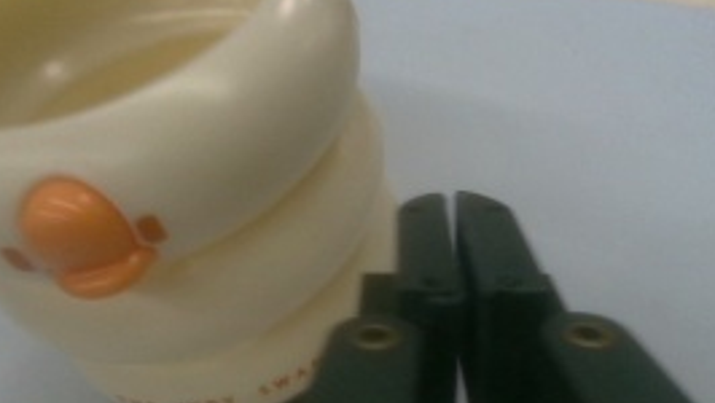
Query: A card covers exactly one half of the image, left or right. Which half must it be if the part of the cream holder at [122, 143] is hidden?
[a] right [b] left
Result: [b] left
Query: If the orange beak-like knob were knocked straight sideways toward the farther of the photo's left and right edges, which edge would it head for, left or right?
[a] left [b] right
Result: [b] right
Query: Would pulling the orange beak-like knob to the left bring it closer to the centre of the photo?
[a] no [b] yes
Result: [a] no
